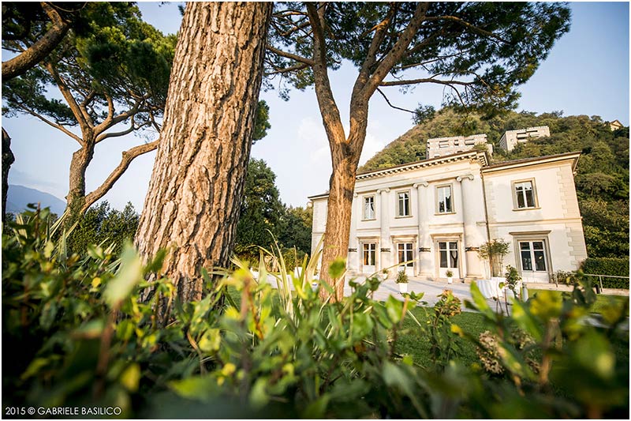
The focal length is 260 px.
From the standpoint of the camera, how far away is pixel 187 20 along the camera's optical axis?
3.98ft

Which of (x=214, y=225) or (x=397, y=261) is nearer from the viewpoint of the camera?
(x=214, y=225)

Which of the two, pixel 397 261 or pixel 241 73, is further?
pixel 397 261

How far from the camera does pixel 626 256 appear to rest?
1373 cm

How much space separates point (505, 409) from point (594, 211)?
25726 mm

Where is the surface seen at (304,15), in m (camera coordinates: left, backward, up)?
(0.18, -4.41, 3.36)

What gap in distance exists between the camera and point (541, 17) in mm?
4109

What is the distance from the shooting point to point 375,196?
1744 centimetres

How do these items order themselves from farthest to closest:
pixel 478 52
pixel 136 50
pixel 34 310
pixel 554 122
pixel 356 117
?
pixel 554 122, pixel 136 50, pixel 478 52, pixel 356 117, pixel 34 310

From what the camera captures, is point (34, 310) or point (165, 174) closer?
point (34, 310)

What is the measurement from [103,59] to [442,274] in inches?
657

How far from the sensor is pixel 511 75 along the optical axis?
15.4 ft

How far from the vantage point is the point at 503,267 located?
12828 mm

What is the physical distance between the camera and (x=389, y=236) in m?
16.4

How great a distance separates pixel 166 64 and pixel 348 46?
5.47 m

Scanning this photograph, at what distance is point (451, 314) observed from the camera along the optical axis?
4.41 ft

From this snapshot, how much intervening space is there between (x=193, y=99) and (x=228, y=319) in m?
1.05

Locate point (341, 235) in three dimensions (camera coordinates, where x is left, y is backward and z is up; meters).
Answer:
(-0.35, -3.44, -0.34)

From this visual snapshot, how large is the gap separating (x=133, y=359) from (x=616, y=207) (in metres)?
28.3

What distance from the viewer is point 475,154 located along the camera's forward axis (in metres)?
13.7

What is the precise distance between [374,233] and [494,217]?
6.70m

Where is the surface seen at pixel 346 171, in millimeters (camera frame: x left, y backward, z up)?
(-444, -3635, 551)

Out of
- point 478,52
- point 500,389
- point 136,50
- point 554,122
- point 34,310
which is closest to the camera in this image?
point 500,389
